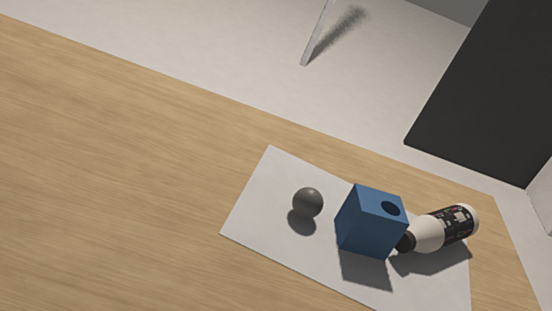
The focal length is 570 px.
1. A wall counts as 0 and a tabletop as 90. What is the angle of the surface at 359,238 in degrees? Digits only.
0
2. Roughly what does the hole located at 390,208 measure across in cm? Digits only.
2.9
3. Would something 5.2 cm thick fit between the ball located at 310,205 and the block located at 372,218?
no
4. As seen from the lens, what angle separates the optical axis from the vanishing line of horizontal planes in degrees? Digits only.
32
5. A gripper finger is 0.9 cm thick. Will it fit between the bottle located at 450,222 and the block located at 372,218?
no
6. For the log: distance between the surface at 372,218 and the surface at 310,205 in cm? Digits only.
8.2
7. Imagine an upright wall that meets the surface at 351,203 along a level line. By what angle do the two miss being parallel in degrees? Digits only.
0
